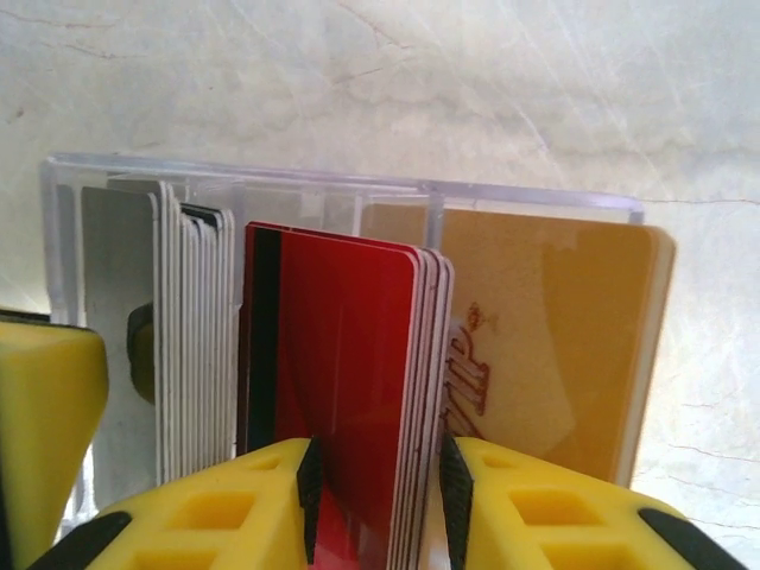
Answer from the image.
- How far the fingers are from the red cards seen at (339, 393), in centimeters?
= 1.9
